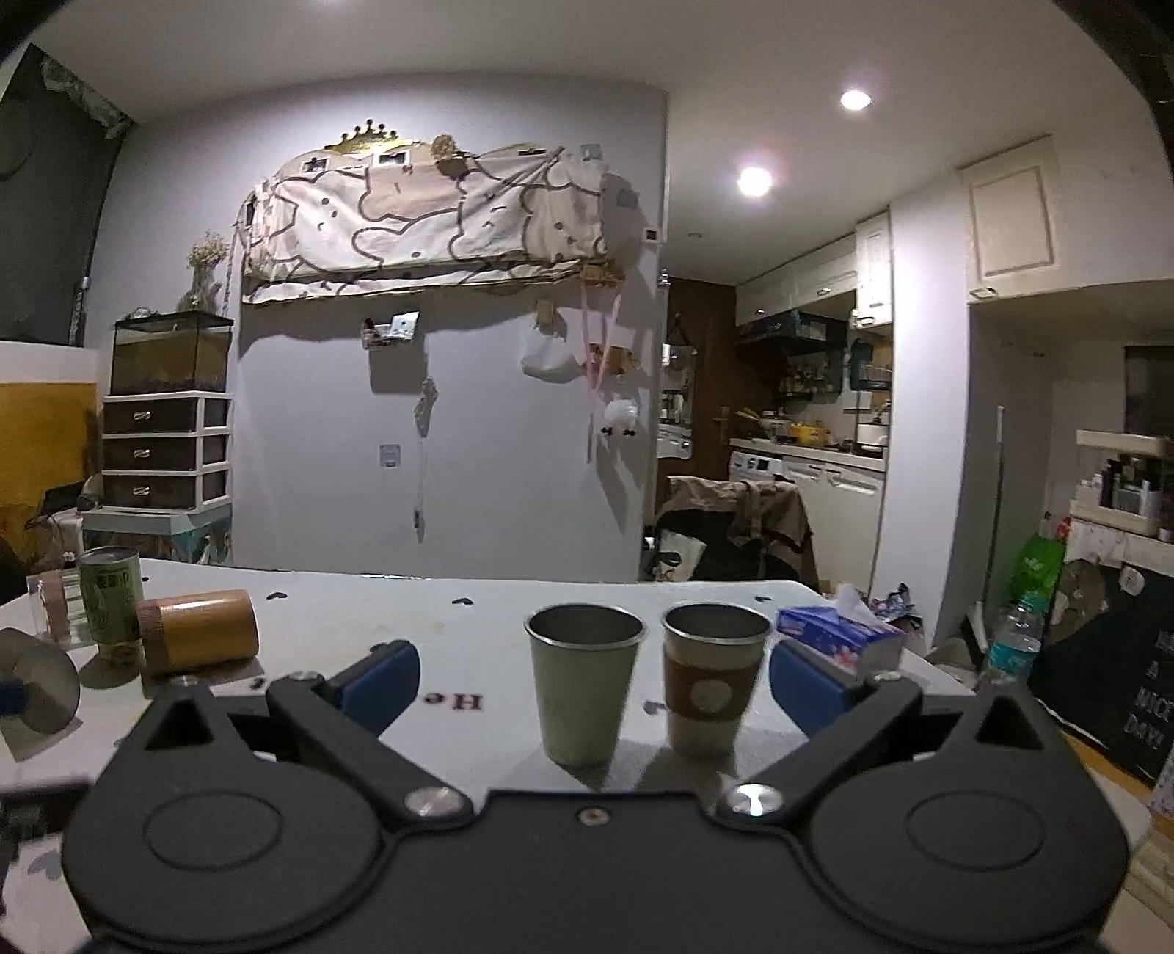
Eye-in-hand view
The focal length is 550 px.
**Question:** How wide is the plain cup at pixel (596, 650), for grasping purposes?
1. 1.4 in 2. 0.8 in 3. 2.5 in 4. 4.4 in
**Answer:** 3

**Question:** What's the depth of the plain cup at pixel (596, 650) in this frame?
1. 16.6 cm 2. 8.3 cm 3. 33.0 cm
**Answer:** 3

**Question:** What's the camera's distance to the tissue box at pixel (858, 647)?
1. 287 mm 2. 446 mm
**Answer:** 2

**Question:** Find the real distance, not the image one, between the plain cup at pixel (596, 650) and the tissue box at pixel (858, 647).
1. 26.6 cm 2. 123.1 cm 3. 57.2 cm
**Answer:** 1

